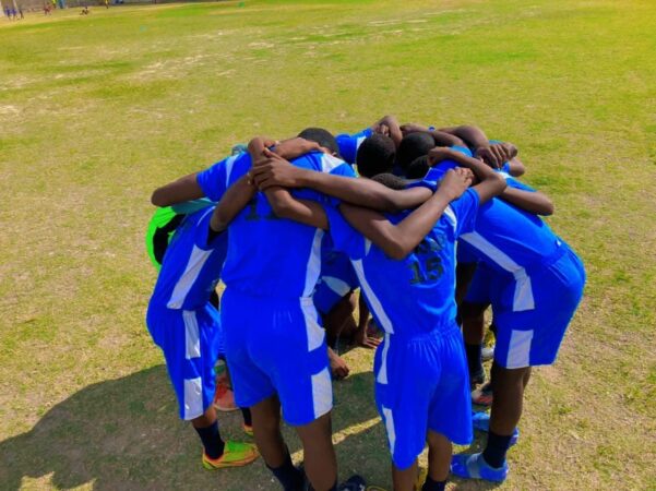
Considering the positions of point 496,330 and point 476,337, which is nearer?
point 496,330

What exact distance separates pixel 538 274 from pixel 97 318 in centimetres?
365

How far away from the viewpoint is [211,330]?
9.78ft

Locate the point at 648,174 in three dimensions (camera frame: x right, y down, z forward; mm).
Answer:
(3948, -880, 6578)

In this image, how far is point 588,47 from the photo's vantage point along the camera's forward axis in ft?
45.3

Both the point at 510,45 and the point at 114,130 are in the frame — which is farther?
the point at 510,45

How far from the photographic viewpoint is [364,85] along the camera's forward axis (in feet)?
37.6

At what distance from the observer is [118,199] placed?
679cm

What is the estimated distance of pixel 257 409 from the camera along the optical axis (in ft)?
8.57

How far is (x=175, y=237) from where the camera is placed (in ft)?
9.36

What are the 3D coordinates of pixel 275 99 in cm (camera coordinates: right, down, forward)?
(-107, -296, 1088)

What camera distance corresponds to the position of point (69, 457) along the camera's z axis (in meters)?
3.32

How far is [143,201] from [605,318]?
5.27 metres

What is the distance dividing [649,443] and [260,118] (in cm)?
807

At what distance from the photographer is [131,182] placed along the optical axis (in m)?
7.27

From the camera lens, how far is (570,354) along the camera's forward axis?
389 centimetres

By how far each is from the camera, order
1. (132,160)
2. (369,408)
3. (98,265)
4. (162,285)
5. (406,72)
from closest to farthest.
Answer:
(162,285) → (369,408) → (98,265) → (132,160) → (406,72)

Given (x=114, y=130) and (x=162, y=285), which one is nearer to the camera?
(x=162, y=285)

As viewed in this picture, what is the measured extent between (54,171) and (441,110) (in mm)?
6370

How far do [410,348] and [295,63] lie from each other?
1311 cm

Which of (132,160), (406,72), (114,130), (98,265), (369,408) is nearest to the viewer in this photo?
(369,408)

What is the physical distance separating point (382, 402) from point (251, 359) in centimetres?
62

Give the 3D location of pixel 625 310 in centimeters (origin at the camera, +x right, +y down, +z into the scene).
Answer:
(238, 52, 427)
